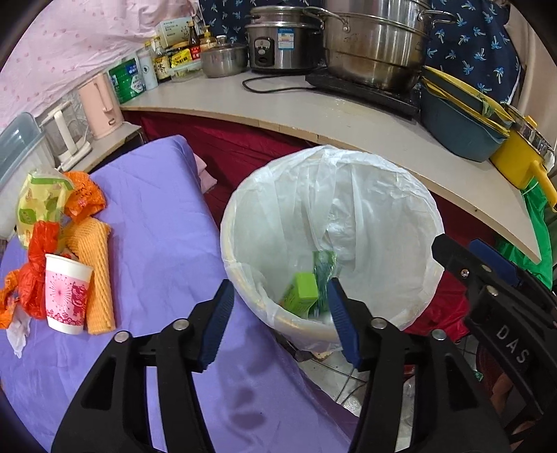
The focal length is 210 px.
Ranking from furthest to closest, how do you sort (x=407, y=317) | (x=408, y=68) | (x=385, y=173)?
(x=408, y=68)
(x=385, y=173)
(x=407, y=317)

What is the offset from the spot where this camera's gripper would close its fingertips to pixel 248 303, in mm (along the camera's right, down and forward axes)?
(-25, 30, 39)

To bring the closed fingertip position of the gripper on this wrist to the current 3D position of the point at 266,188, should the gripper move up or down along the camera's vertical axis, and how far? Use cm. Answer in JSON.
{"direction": "up", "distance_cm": 8.3}

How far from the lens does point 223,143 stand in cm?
53.6

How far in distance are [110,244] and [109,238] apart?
0.46 inches

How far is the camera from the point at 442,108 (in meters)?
0.264

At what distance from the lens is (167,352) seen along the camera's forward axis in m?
0.057

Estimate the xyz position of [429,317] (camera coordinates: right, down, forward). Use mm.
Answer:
(444, 271, 474)

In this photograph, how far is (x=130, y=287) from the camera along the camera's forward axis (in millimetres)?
195

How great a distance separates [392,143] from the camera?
30.1cm

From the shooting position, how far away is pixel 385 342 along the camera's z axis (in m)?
0.061

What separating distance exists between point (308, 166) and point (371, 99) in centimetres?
27.5

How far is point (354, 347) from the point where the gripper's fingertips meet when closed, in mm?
71

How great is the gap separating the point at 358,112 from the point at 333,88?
3.92 inches

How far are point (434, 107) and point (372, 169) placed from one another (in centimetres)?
23.6

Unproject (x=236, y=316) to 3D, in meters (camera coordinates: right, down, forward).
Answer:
(-0.040, 0.085, 0.187)

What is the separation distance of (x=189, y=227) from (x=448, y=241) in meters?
0.260

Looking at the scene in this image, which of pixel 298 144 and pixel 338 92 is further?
pixel 338 92

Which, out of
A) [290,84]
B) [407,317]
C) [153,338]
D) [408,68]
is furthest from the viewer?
[290,84]

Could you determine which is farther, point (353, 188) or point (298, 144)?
point (298, 144)

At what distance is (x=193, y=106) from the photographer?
0.424 metres

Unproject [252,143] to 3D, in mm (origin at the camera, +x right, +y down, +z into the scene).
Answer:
(-59, -185, 452)

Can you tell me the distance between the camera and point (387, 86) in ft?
1.204

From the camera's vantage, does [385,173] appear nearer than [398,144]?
Yes

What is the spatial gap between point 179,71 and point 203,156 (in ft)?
1.278

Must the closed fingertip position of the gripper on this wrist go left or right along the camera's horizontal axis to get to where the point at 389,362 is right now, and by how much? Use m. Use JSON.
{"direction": "right", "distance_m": 0.036}

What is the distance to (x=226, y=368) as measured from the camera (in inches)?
6.09
